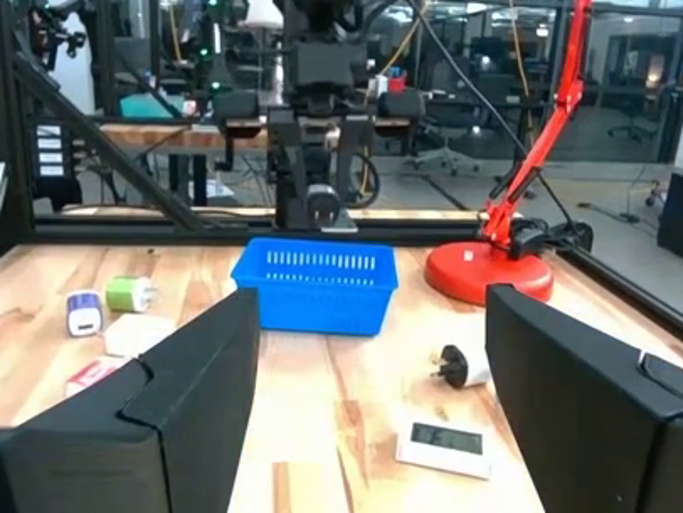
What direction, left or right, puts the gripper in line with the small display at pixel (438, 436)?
That's right.
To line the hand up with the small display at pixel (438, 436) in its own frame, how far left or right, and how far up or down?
Shift 6.1 cm to the right and 21.1 cm down.
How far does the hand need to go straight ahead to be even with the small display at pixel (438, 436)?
The small display at pixel (438, 436): 20.0 cm.
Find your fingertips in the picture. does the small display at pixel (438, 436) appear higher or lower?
The small display at pixel (438, 436) is lower in the picture.
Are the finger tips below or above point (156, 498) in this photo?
In the photo, the finger tips are above point (156, 498).
